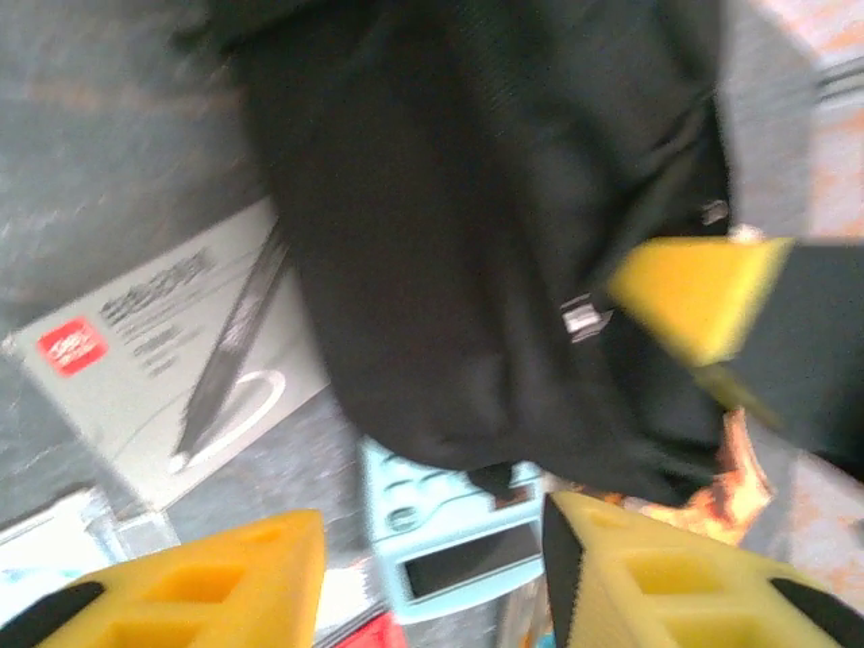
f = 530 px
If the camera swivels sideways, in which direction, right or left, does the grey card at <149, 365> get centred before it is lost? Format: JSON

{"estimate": "left"}

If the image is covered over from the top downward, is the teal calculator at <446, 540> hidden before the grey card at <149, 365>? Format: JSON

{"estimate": "no"}

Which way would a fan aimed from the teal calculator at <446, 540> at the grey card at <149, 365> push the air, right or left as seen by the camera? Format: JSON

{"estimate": "left"}

